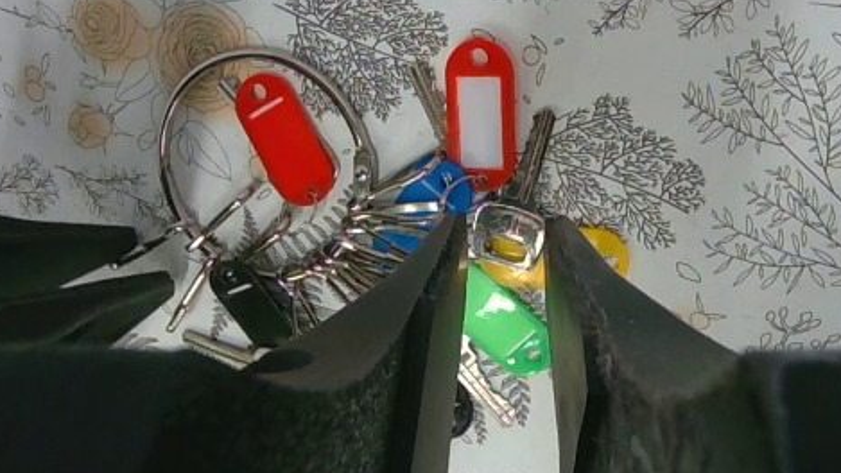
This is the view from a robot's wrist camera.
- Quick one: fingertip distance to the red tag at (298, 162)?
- 11.6 cm
